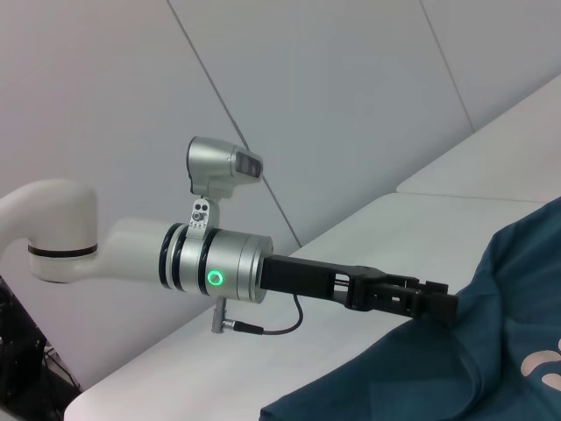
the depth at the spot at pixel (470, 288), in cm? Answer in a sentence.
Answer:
From the viewpoint of this photo, the spot at pixel (470, 288) is 45.9 cm away.
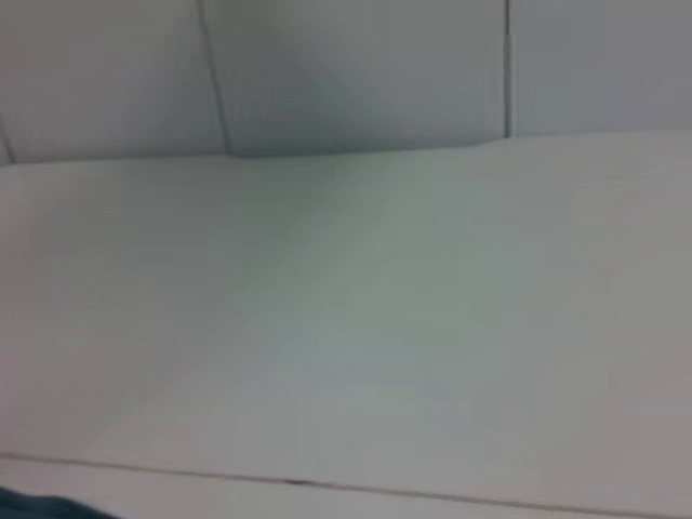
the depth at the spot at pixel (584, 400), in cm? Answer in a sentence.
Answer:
From the viewpoint of this photo, the spot at pixel (584, 400) is 38.0 cm away.
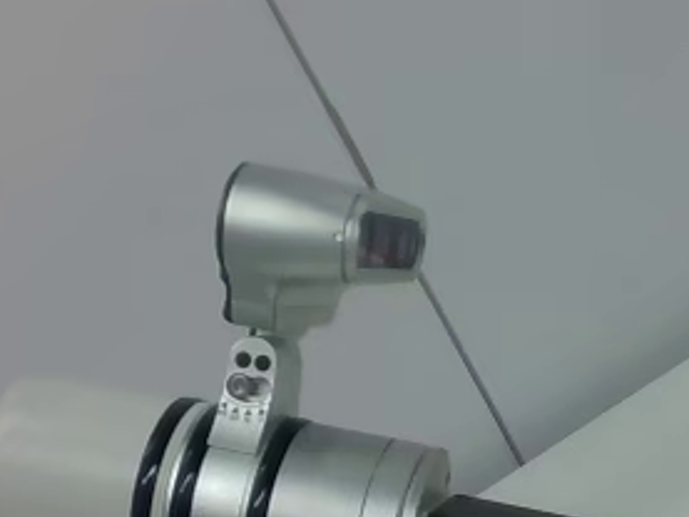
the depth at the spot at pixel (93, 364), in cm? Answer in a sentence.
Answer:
From the viewpoint of this photo, the spot at pixel (93, 364) is 82.1 cm away.
